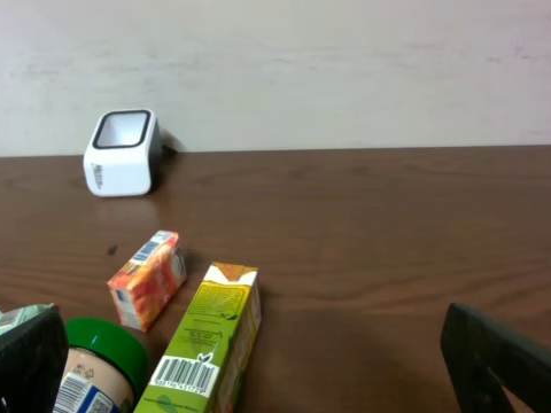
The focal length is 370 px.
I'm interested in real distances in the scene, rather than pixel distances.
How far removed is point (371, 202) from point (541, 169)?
261 mm

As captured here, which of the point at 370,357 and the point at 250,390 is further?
the point at 370,357

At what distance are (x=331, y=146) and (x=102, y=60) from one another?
379 millimetres

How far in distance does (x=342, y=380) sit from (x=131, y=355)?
0.472 ft

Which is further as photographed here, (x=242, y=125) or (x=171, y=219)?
(x=242, y=125)

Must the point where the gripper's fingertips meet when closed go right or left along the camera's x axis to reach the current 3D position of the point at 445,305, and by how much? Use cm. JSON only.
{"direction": "right", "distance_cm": 14.9}

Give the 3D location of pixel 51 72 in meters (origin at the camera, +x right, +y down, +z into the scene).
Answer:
(-0.353, -0.211, 0.556)

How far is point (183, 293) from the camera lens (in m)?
0.34

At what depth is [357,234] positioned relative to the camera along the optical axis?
16.15 inches

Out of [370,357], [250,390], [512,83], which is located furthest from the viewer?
[512,83]

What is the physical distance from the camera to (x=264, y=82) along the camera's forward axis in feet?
1.83

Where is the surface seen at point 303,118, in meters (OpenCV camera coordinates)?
(0.043, -0.138, 0.589)

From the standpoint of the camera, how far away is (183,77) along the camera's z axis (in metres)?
0.56

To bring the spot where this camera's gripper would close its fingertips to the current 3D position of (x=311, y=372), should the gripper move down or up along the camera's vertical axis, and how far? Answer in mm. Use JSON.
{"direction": "down", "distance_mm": 84}

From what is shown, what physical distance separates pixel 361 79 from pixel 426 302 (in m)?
0.35

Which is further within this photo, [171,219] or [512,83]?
[512,83]

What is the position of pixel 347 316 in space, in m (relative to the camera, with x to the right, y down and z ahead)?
(0.059, 0.091, 0.313)

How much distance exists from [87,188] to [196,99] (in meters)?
0.21

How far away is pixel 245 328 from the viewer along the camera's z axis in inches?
9.94

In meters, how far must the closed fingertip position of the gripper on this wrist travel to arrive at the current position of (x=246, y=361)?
0.18

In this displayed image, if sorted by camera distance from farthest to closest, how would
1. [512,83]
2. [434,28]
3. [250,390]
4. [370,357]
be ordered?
[512,83], [434,28], [370,357], [250,390]

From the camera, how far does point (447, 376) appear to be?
0.27 metres

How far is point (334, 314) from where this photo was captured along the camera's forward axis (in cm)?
31.4

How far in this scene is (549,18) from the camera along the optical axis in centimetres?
51.1

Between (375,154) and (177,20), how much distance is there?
0.35 meters

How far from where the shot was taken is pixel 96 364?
206 mm

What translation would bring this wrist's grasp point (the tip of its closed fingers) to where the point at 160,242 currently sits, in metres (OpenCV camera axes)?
(-0.093, -0.003, 0.224)
